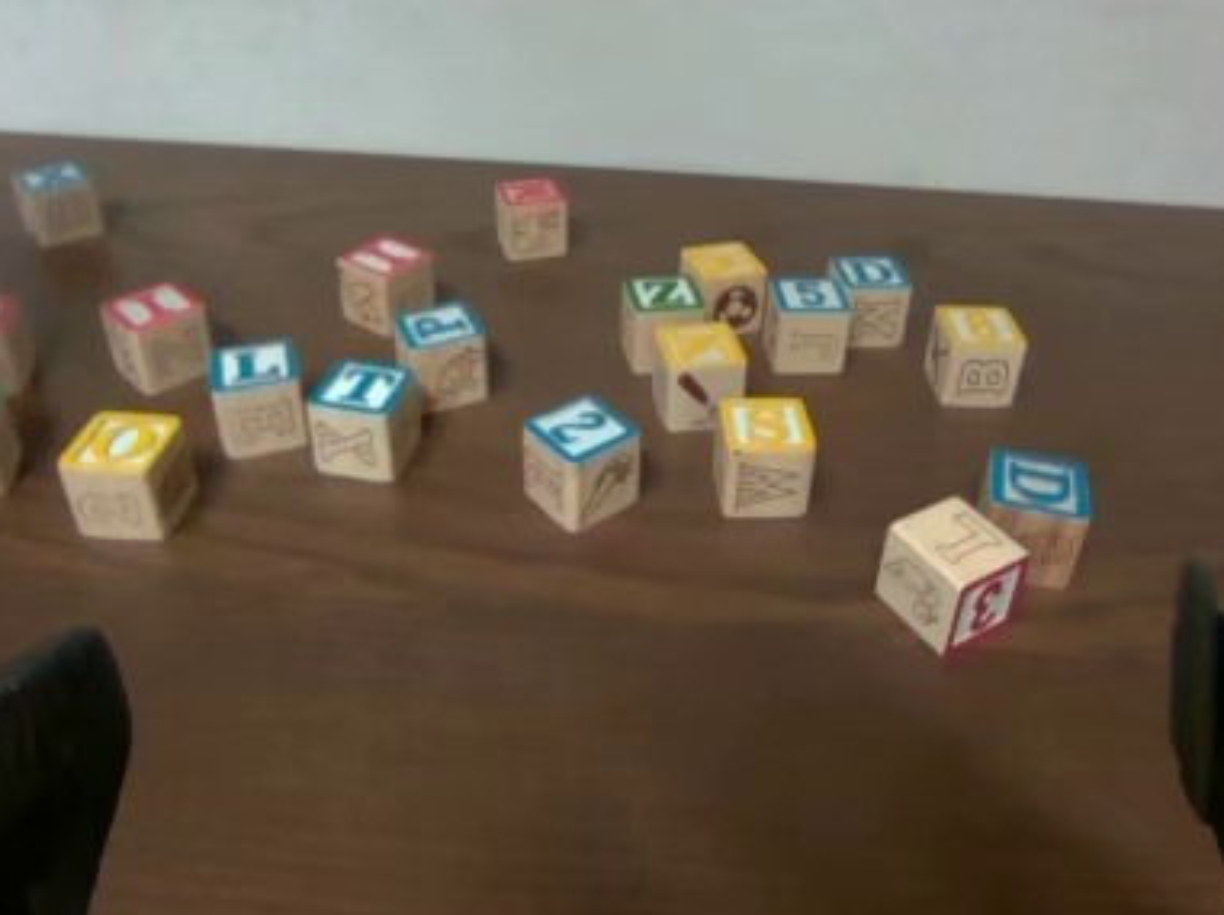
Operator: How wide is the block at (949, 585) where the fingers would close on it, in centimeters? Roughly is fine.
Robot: 4
